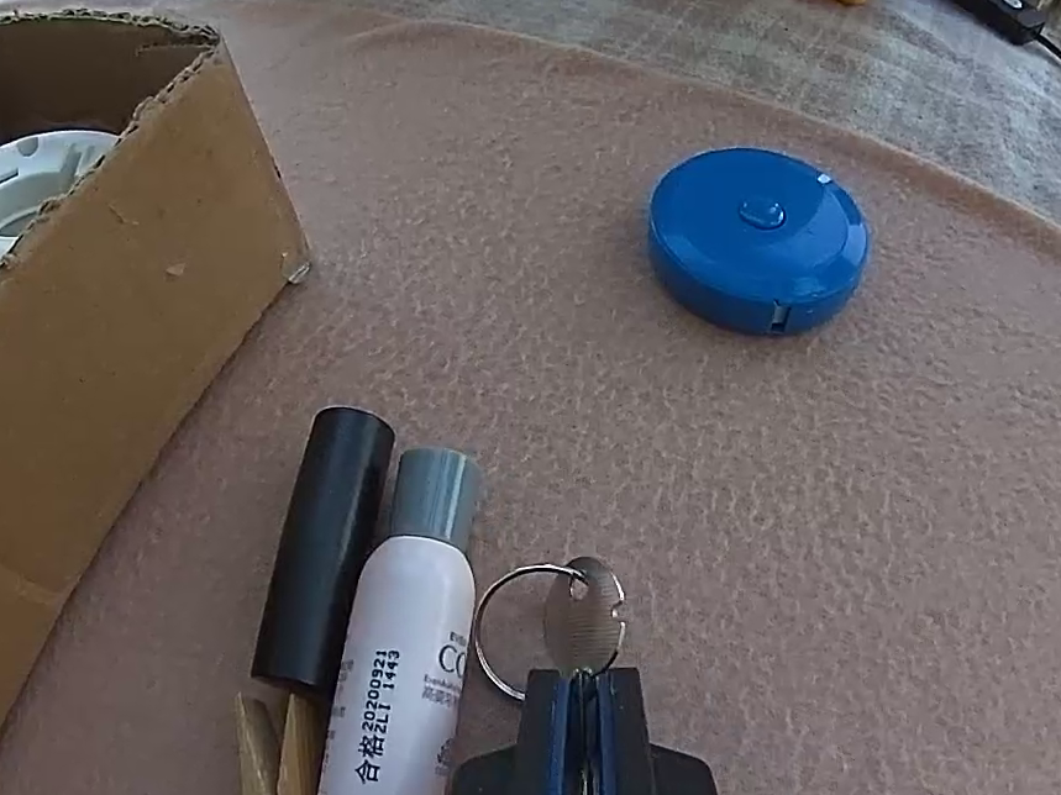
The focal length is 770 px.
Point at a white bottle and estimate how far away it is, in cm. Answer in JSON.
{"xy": [400, 688], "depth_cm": 11.1}
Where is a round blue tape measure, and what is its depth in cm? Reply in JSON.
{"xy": [759, 243], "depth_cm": 15.3}
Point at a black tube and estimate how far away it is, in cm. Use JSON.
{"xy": [326, 564], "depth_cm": 12.5}
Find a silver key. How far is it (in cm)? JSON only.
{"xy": [586, 614], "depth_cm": 13.1}
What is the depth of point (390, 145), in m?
0.188
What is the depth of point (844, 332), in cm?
15.9
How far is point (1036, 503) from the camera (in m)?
0.141
